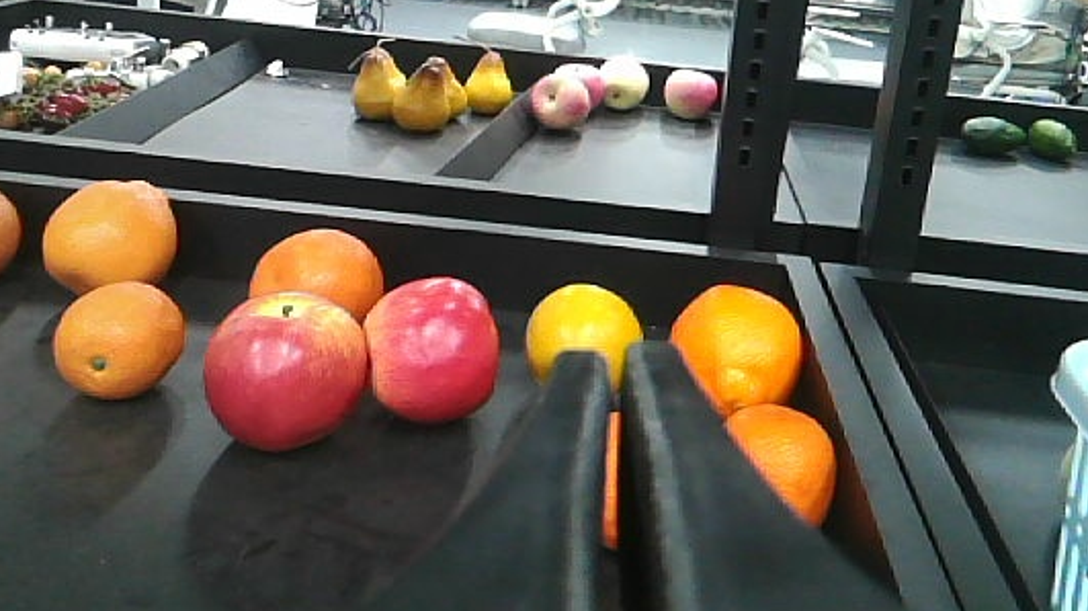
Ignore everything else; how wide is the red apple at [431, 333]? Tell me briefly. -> About 8.0 cm, judging by the image.
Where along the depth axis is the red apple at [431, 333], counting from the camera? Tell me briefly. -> Close to 62.8 cm.
